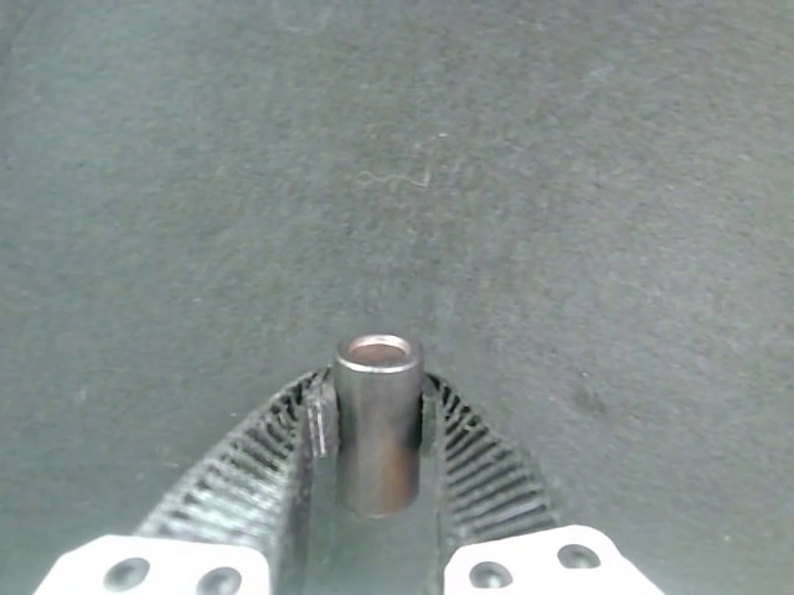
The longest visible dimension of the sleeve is 3.9 centimetres.
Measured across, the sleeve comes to 1.7 centimetres.
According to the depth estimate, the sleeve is 12.0 centimetres from the camera.
